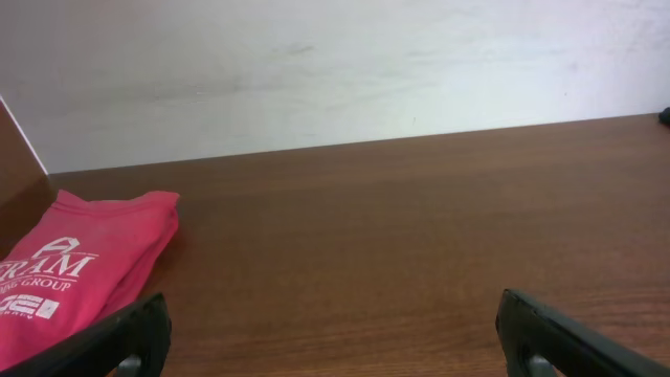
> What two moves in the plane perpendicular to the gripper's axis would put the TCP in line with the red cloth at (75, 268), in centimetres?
Left: 23.6 centimeters, down: 12.7 centimeters.
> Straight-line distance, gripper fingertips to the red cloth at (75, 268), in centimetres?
About 31.7 centimeters.
